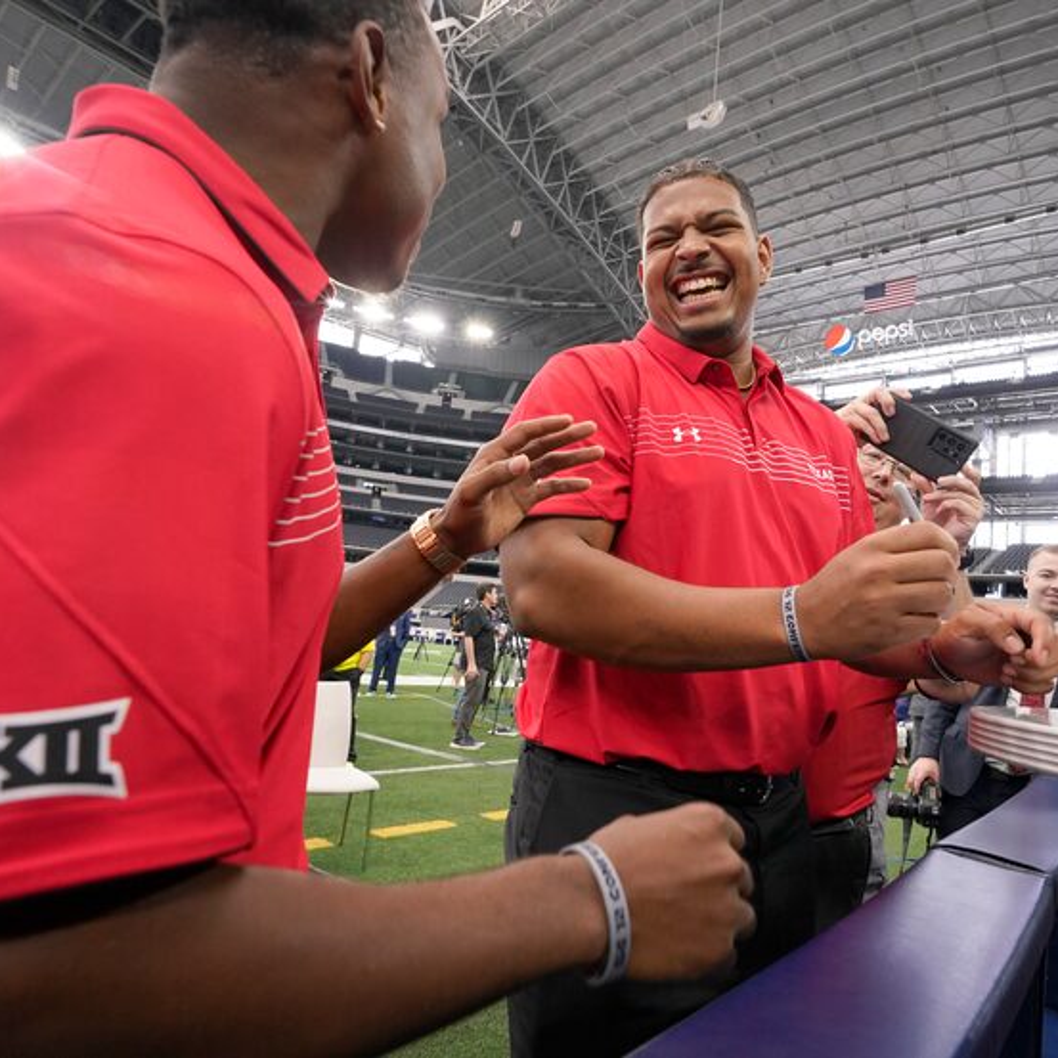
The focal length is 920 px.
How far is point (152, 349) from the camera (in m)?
0.57
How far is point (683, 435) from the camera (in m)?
1.20
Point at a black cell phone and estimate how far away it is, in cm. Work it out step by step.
Pixel: (926, 442)
Edges: (884, 421), (965, 462)
Span in pixels = √((965 - 884)² + (462 - 421)²) = 91 px
True span ≈ 14.1 cm
Distance = focal length · true span / span in pixels = 920 · 14.1 / 91 = 142.5 cm
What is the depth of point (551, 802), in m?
1.13
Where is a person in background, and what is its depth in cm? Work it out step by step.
Pixel: (875, 695)
Edges: (829, 925), (909, 396)
Span in pixels = √((909 - 829)² + (925 - 396)²) = 535 px
True span ≈ 85.5 cm
Distance = focal length · true span / span in pixels = 920 · 85.5 / 535 = 147.0 cm
